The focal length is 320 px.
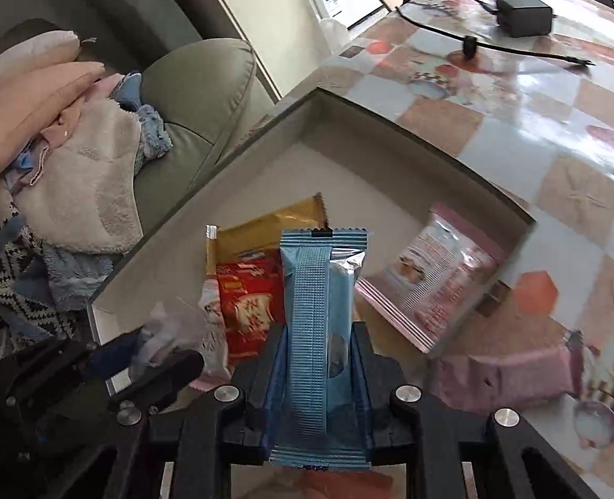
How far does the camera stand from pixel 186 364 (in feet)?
0.503

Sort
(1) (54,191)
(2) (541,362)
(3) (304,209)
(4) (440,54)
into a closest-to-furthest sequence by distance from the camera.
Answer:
(2) (541,362), (3) (304,209), (4) (440,54), (1) (54,191)

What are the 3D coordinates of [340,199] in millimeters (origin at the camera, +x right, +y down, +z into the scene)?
(24, -37, 234)

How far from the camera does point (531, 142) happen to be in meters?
0.196

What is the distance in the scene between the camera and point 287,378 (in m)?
0.100

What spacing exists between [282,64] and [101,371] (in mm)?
973

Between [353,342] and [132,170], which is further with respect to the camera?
[132,170]

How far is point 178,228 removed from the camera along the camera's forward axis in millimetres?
259

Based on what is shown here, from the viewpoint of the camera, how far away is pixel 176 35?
739 millimetres

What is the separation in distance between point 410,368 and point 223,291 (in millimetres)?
119

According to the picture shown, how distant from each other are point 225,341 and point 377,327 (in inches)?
3.59

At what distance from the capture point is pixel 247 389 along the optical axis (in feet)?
0.271

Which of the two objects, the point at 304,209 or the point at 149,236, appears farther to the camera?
the point at 149,236

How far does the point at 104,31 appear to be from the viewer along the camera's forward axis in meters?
0.760

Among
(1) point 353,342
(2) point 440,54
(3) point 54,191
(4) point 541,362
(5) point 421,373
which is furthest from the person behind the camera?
(3) point 54,191

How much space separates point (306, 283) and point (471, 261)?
0.104 metres

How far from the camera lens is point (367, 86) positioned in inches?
11.08

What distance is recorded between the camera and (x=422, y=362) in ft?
0.552

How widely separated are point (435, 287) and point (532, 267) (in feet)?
0.232

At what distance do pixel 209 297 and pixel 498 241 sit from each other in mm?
195

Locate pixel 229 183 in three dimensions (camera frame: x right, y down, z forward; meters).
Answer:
(-0.065, -0.056, 0.264)

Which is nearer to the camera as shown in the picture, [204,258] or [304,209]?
[304,209]

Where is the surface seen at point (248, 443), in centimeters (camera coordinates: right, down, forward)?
(-1.4, 4.6, 6.7)
